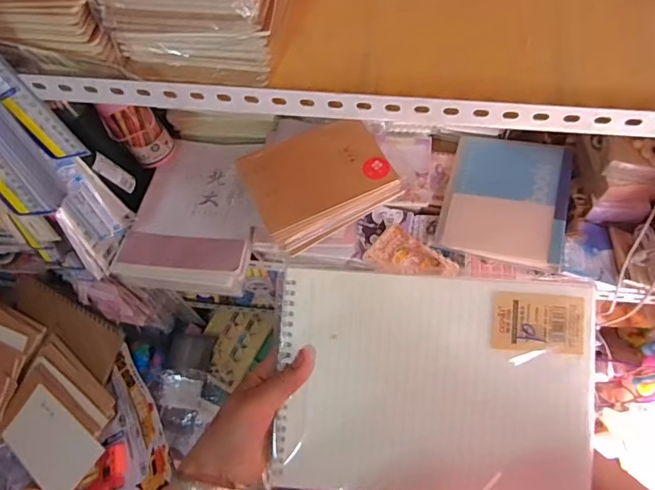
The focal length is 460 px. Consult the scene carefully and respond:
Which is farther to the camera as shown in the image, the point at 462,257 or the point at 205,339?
the point at 205,339

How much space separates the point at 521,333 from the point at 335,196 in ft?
1.23

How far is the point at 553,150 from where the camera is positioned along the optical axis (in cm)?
73.6

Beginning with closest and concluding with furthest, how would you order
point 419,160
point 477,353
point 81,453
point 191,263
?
1. point 477,353
2. point 191,263
3. point 419,160
4. point 81,453

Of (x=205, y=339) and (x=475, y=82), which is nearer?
(x=475, y=82)

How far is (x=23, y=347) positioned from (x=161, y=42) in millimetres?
881

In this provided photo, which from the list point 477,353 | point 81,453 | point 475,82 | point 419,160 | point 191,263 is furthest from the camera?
point 81,453

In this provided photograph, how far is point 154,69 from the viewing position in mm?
451

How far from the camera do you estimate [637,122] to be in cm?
38.3

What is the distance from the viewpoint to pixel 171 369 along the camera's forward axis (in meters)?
1.02

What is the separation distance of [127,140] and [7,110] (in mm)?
287

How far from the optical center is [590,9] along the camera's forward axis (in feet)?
1.48

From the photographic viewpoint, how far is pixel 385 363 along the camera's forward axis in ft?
1.24

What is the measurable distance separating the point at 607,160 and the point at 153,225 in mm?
702

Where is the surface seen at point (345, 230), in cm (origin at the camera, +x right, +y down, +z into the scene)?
(2.7, -2.1, 68.3)

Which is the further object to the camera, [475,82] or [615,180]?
[615,180]

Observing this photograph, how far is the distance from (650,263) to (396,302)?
0.52 m

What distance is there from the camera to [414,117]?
1.324ft

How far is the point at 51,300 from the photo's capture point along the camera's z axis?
105.2 centimetres

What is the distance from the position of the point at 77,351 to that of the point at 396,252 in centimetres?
77.0

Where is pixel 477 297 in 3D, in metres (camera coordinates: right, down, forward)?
(0.122, 0.042, 0.370)

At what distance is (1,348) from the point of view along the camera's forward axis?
1.04m

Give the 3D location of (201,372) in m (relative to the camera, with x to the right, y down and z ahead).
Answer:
(-0.277, 0.283, 1.032)
